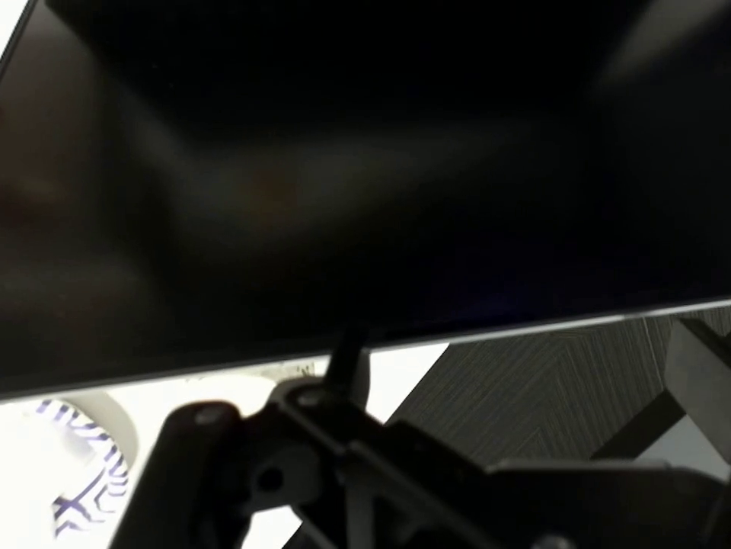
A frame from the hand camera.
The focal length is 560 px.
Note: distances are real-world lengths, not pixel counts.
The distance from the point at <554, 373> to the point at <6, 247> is 146.3 cm.
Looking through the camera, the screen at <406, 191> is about 18.0 cm away.
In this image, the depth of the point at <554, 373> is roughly 147.8 cm.
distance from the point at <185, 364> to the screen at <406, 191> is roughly 8.4 cm
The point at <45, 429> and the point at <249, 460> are 35.1 cm apart.
